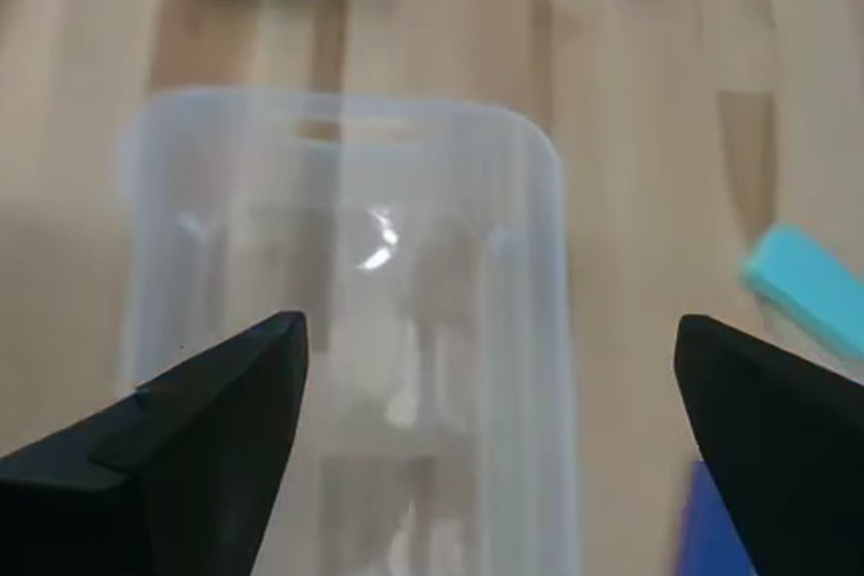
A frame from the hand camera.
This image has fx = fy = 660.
1. As the camera sees it, are both 'the gripper isn't left of the teal block at pixel 792,270' and 'the teal block at pixel 792,270 isn't right of the gripper' true? Return JSON.
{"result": "no"}
2. From the camera's view, if a tape measure were pulled out from the teal block at pixel 792,270 to reach the gripper, which way would it extend, right or left? Return JSON.
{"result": "left"}
